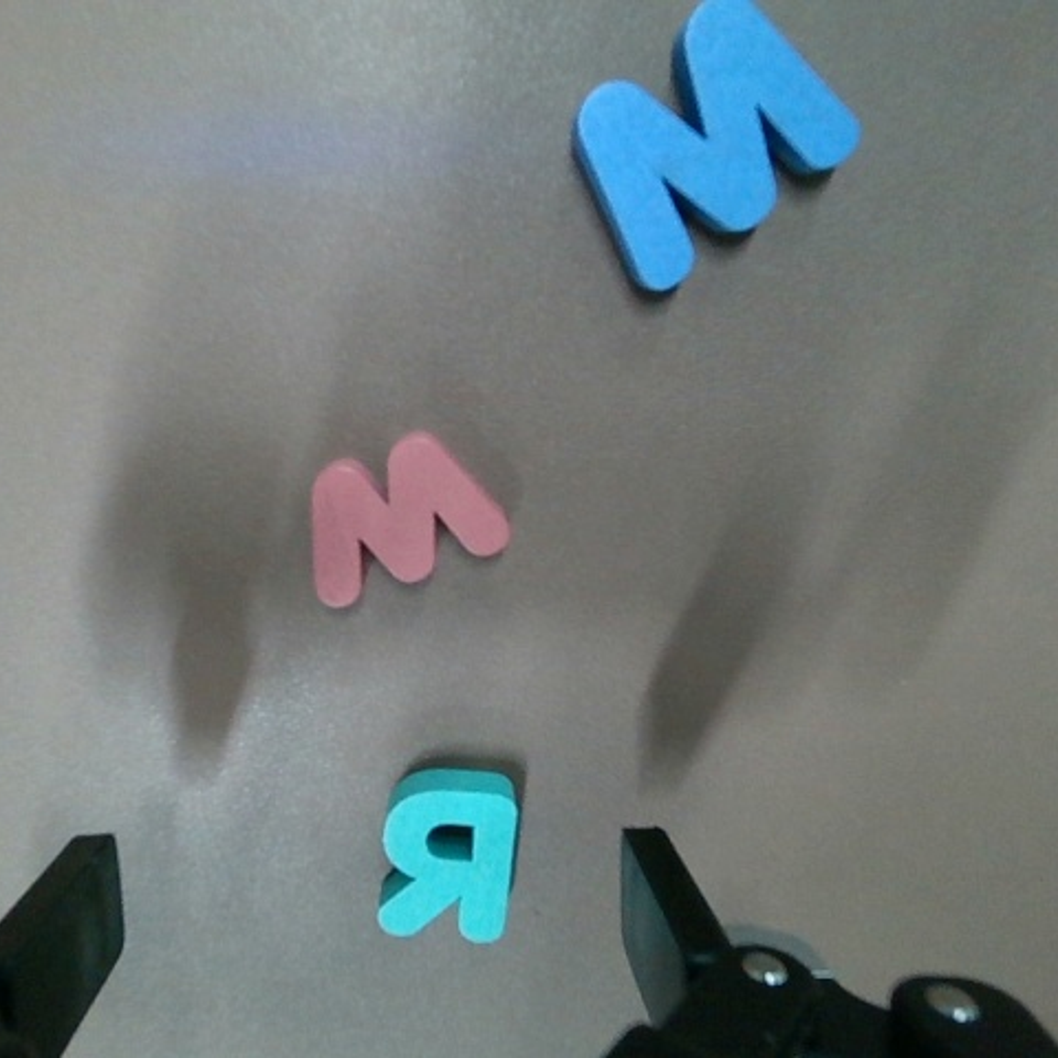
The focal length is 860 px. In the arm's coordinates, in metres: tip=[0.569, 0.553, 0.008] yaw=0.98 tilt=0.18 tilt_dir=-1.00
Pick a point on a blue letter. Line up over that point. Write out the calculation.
Blue letter: at (739, 76)
Going straight down, the gripper lands at: (376, 817)
Offset right in the picture ≈ 0.059 m
Offset up in the picture ≈ 0.132 m
Picture right, in the arm's axes = (cos(yaw), sin(yaw)) = (cos(0.98), sin(0.98)) = (0.557, 0.830)
Picture up, in the arm's axes = (-sin(yaw), cos(yaw)) = (-0.830, 0.557)
Move = offset right × picture right + offset up × picture up = 0.059 × (0.557, 0.830) + 0.132 × (-0.830, 0.557) = (-0.077, 0.122) m
Goal = tip + move = (0.569, 0.553) + (-0.077, 0.122) = (0.492, 0.675) m
Length of the move = √((-0.077)² + 0.122²) = 0.144 m
Lined up before moving (within 0.02 m)? 0.144 ≥ 0.02, so no
